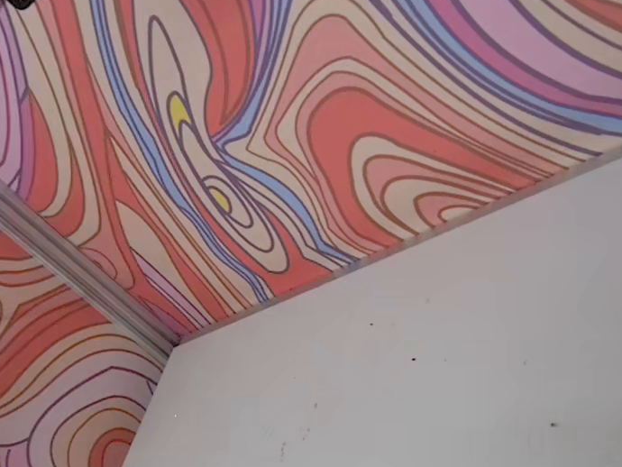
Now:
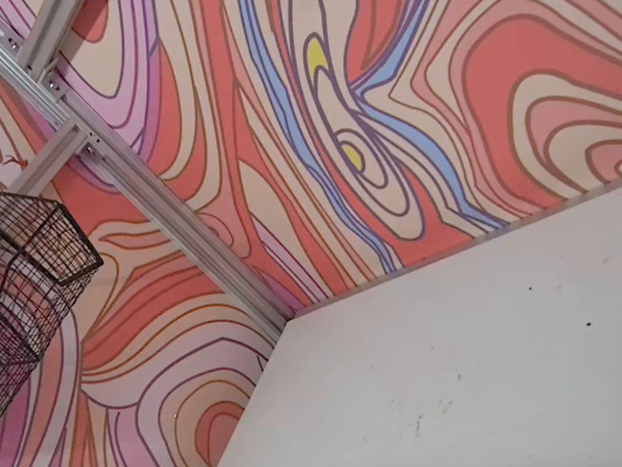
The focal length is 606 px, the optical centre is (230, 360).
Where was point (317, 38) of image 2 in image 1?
[178, 96]
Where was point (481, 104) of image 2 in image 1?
[325, 158]
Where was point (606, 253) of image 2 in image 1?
[429, 295]
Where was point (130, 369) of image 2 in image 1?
[18, 405]
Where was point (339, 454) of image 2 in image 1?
out of view
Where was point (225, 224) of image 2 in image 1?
[108, 257]
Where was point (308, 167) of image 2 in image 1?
[181, 208]
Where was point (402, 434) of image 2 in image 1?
[269, 460]
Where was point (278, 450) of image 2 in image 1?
out of view
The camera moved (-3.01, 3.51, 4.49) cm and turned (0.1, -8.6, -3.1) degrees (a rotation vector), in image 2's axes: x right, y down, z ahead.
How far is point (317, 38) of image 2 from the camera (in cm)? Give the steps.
Same point in image 1: (178, 96)
Lens distortion: small, but non-square pixels can throw off triangulation
Depth ≈ 58.1 cm
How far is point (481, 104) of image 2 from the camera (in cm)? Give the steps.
Same point in image 1: (325, 158)
Lens distortion: small, but non-square pixels can throw off triangulation
Depth ≈ 55.0 cm
